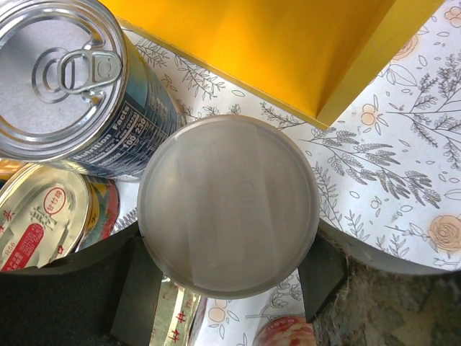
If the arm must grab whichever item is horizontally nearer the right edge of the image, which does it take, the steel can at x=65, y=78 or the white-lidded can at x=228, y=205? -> The white-lidded can.
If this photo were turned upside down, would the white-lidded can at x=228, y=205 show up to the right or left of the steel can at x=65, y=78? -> Left.
